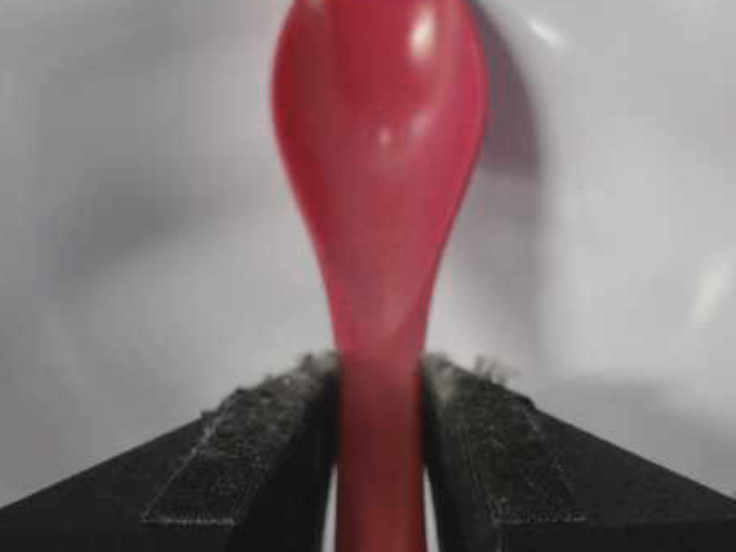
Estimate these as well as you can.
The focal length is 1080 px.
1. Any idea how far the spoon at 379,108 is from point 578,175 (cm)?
My estimate is 4.8 centimeters.
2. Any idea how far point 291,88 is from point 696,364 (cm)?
My estimate is 8.0 centimeters.
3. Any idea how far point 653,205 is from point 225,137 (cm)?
My estimate is 8.5 centimeters.
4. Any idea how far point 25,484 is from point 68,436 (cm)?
My estimate is 1.4 centimeters.
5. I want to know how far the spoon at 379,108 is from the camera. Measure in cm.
Looks like 18.0 centimeters.
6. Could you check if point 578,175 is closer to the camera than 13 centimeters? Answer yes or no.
No.
